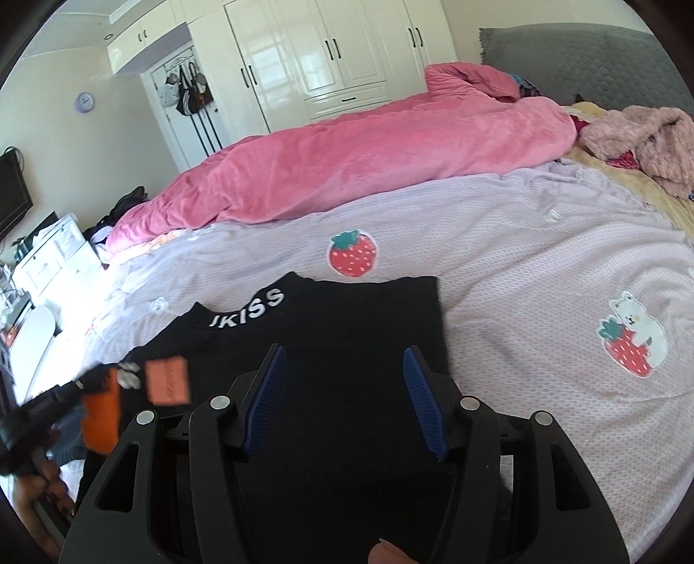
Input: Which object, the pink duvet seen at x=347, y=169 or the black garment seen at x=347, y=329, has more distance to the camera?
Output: the pink duvet
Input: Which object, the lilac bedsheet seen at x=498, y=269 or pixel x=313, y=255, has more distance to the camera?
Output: pixel x=313, y=255
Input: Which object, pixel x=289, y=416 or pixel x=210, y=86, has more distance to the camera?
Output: pixel x=210, y=86
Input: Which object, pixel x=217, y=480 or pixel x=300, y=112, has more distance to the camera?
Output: pixel x=300, y=112
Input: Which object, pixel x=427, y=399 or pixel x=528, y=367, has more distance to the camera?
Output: pixel x=528, y=367
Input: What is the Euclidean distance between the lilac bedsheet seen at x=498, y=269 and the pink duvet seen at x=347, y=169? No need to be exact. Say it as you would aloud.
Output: twenty-six centimetres
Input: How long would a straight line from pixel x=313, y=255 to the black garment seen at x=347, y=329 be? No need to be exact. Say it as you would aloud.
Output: fourteen centimetres
